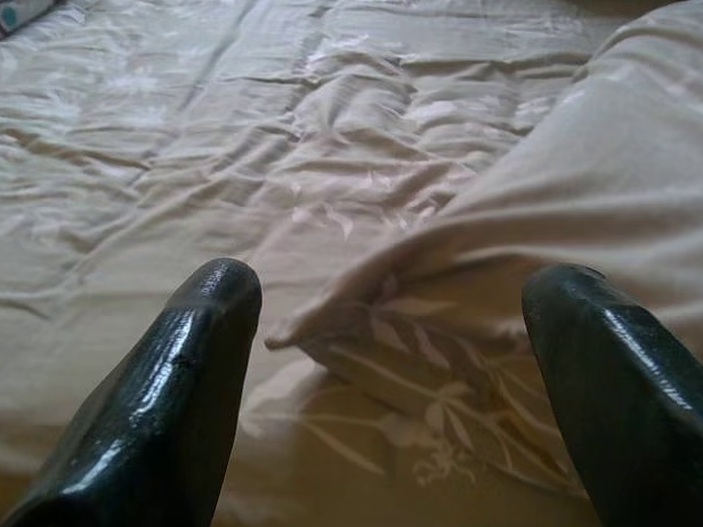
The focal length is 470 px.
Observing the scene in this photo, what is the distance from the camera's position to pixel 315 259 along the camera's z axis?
0.405 meters

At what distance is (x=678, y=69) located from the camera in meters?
0.431

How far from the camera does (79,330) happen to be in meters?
0.358

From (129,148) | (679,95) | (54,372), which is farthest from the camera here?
(129,148)

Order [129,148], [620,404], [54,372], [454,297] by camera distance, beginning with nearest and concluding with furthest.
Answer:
1. [620,404]
2. [454,297]
3. [54,372]
4. [129,148]

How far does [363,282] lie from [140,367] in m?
0.220

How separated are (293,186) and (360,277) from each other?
0.224 metres

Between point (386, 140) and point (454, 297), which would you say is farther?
point (386, 140)

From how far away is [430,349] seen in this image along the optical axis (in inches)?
11.79

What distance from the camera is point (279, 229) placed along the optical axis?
1.418 feet

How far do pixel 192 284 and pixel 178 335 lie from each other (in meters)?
0.019

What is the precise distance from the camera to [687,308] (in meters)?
0.222

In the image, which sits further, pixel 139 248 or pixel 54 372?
pixel 139 248

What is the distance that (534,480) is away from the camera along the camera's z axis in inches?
10.51

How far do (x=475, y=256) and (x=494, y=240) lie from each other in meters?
0.014

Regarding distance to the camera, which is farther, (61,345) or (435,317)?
(61,345)

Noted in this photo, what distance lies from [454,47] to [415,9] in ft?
0.506

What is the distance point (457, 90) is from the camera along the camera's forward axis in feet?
2.024

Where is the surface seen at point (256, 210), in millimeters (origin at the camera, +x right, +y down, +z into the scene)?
(-94, -52, 451)

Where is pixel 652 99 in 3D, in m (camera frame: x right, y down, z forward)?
(0.256, -0.140, 0.383)

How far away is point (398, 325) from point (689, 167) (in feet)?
0.766

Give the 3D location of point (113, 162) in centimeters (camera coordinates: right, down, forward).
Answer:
(-26.3, -11.2, 50.8)

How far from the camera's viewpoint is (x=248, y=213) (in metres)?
0.448
